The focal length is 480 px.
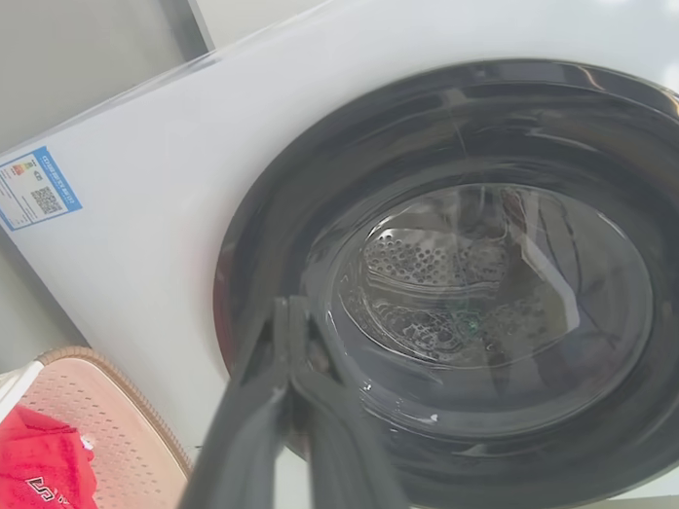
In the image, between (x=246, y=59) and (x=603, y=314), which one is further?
(x=603, y=314)

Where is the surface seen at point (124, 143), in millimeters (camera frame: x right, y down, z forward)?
(-191, -99, 413)

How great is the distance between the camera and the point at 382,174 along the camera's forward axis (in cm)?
37.7

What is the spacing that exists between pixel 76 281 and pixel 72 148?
0.532 ft

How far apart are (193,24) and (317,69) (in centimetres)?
79.3

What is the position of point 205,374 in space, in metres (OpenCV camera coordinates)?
(-0.161, 0.144, 0.555)

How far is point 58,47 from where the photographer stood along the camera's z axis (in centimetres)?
67.9

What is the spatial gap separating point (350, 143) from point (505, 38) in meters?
0.12

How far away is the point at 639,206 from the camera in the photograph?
1.195 feet

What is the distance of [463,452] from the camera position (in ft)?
1.59

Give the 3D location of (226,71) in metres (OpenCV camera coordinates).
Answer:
(-0.088, -0.142, 0.371)

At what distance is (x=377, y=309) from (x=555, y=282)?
16.5cm

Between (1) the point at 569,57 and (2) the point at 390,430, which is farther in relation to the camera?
(2) the point at 390,430

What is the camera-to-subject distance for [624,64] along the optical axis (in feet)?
1.10

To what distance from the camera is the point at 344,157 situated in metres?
0.37

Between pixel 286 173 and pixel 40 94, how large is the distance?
469 mm

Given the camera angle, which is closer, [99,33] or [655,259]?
[655,259]

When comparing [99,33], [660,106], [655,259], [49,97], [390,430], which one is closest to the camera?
[660,106]

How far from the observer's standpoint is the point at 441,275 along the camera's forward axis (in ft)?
1.52

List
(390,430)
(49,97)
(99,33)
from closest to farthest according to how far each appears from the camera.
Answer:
(390,430) < (49,97) < (99,33)

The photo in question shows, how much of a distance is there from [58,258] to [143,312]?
0.11 meters

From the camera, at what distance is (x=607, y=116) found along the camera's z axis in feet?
1.07

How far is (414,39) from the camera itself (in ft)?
1.12
